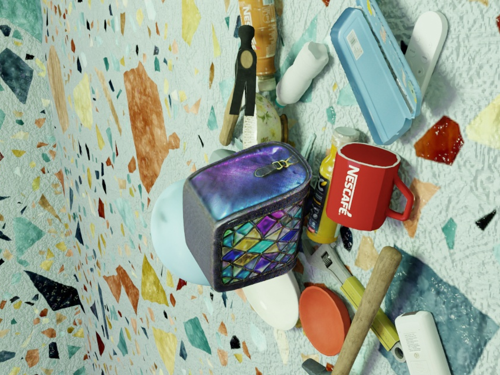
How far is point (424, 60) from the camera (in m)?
0.676
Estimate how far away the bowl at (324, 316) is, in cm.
92.7
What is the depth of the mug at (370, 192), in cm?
75.0
